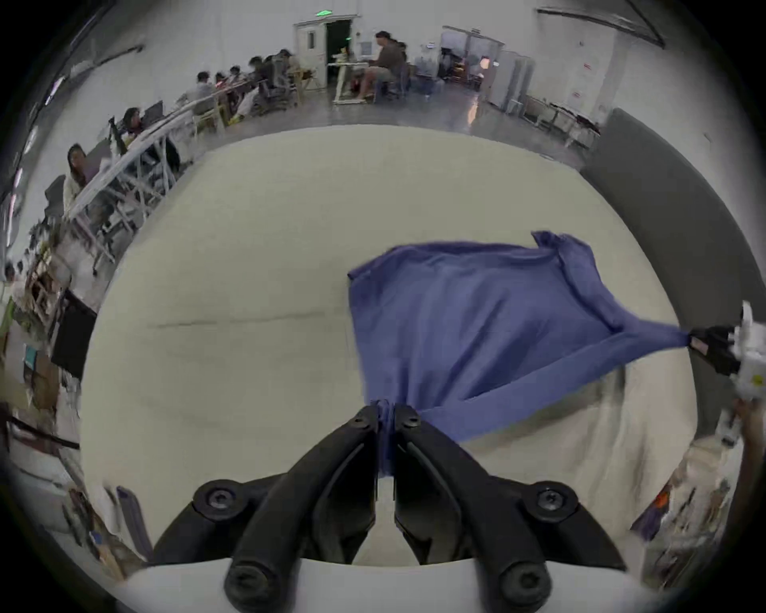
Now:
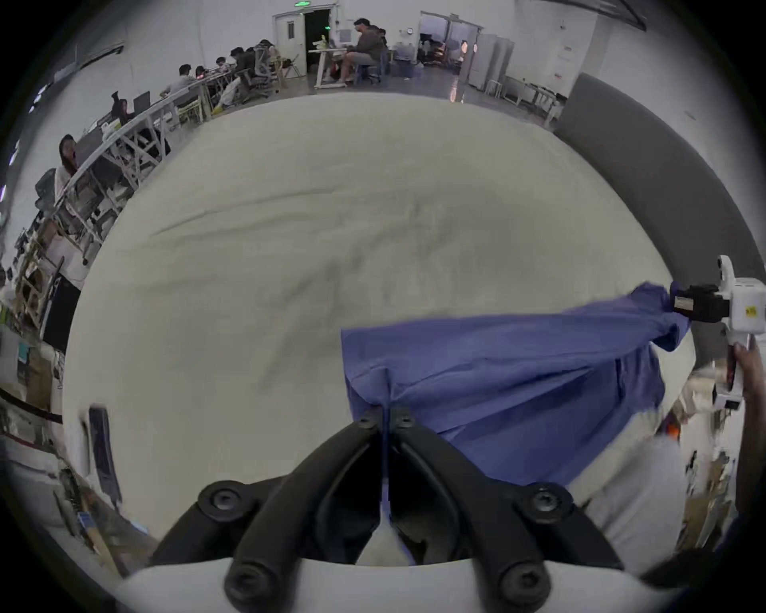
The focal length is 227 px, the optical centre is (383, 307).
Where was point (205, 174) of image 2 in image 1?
[201, 244]
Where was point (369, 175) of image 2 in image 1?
hidden
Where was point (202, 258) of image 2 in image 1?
[204, 381]
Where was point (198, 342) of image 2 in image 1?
[216, 473]
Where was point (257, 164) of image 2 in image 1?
[255, 245]
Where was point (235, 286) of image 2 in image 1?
[242, 428]
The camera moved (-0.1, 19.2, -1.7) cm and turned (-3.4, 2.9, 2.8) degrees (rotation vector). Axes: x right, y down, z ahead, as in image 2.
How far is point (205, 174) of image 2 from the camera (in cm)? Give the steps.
In image 1: (201, 244)
Lens distortion: too large to triangulate
Estimated depth ≈ 39.7 cm
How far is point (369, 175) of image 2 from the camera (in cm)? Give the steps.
In image 1: hidden, so can't triangulate
Estimated depth ≈ 38.6 cm
